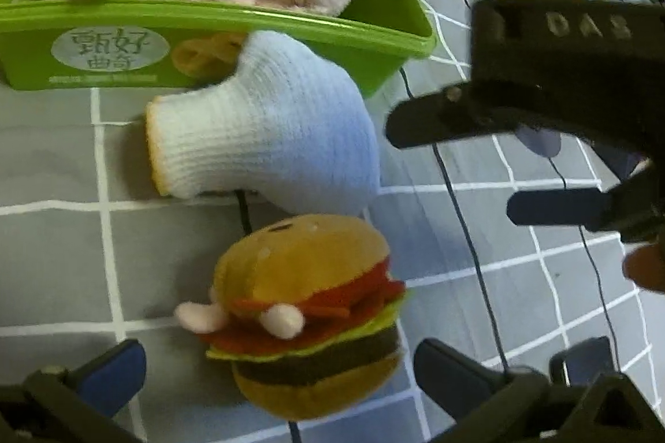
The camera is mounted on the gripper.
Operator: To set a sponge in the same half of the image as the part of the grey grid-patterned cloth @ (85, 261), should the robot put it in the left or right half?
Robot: Left
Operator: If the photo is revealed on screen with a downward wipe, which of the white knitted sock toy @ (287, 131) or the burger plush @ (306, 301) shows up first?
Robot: The white knitted sock toy
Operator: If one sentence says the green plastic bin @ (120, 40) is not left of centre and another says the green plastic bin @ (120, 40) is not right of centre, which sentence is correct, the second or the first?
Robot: The second
